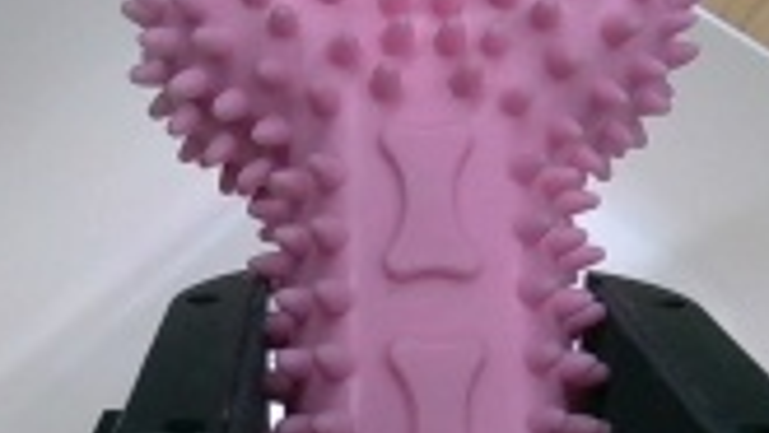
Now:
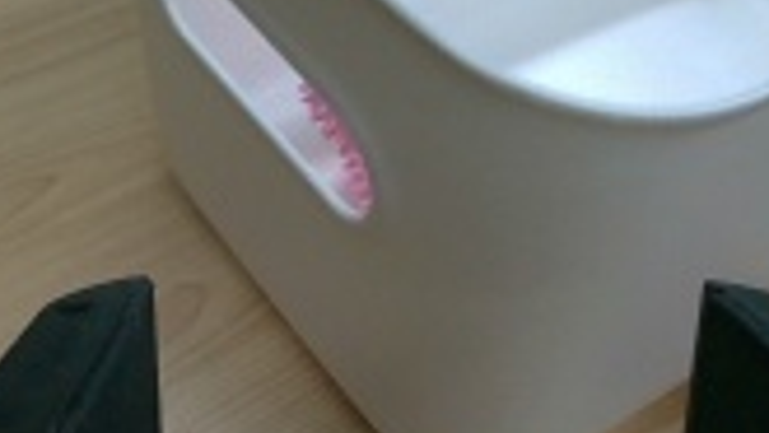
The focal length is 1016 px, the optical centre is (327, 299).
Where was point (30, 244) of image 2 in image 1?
out of view
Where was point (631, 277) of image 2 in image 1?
out of view
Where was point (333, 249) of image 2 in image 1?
out of view
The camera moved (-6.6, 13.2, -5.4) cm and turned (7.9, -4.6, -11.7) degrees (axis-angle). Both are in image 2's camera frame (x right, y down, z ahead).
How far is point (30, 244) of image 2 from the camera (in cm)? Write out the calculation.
In image 1: out of view, so can't triangulate
Depth by eye ≈ 30.8 cm
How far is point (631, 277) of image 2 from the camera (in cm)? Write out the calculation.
In image 1: out of view, so can't triangulate
Depth by eye ≈ 18.6 cm
